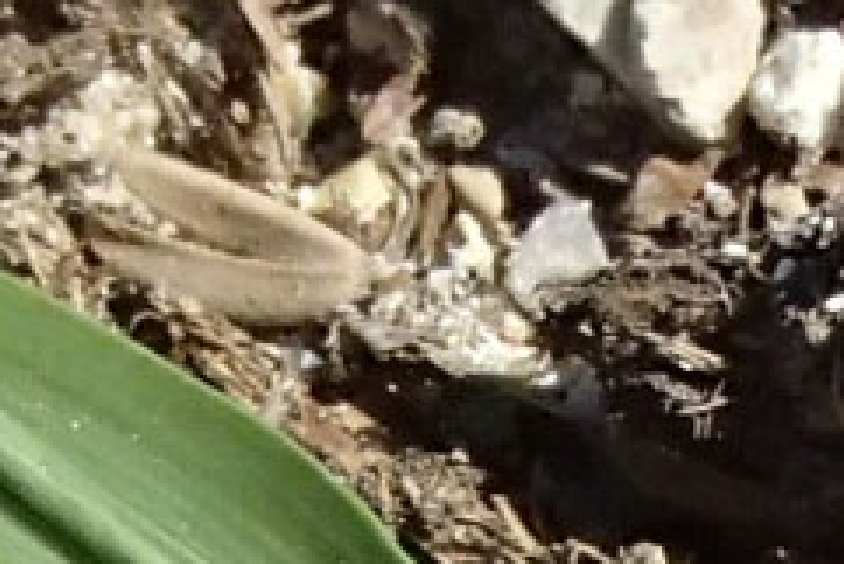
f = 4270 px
Query: What is the longest dimension of the dry leaf fragment at <236, 282>? In mm, please. Tell me briefly.
Result: That's around 13mm.
Query: Depth estimate for the dry leaf fragment at <236, 282>, please. In mm, please. Tell me briefly.
Result: About 212mm from the camera.
